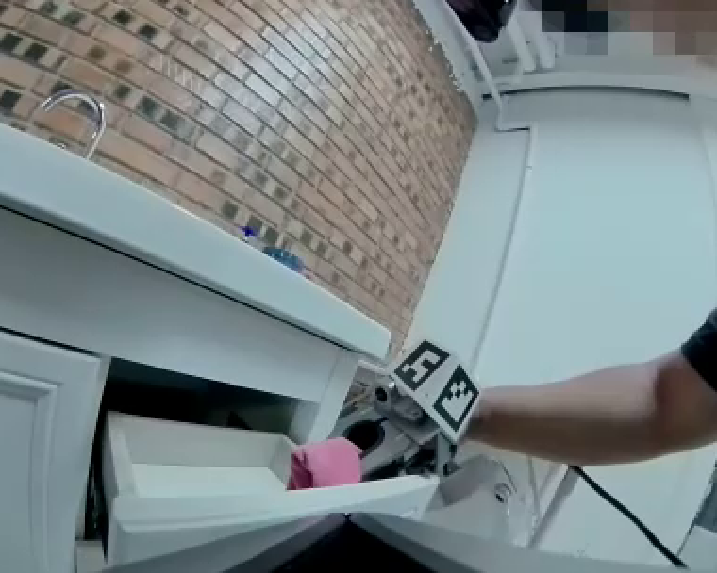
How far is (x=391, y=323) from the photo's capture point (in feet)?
4.30

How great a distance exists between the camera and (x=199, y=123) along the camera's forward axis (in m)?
0.66

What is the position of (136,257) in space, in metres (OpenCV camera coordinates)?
(-0.193, -0.036, 0.217)

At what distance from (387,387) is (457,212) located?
1.49 meters

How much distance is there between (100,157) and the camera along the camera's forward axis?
1.648ft

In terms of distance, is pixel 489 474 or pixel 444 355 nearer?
pixel 444 355

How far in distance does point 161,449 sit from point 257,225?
0.67 meters

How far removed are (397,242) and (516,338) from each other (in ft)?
2.13

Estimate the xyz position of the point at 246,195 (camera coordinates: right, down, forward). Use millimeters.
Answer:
(-304, -266, 776)

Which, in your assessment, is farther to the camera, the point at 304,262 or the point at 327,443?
the point at 304,262

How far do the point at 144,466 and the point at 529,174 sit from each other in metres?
1.84

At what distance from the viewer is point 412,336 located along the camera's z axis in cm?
138.8

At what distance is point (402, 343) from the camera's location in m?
1.40

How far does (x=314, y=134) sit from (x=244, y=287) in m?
0.82

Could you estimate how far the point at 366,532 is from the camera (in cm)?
7.4

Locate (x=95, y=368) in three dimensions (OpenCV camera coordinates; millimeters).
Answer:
(-241, 60, 192)

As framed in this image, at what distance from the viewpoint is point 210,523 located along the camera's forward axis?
0.08 m

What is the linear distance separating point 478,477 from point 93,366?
33.07 inches

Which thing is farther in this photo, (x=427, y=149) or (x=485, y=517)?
(x=427, y=149)

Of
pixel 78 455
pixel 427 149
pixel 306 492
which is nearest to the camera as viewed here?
pixel 306 492

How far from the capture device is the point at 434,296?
1424 mm

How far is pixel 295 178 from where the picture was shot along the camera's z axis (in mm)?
884

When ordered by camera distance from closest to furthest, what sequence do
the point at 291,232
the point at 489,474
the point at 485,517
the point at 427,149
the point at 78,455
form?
the point at 78,455, the point at 485,517, the point at 489,474, the point at 291,232, the point at 427,149
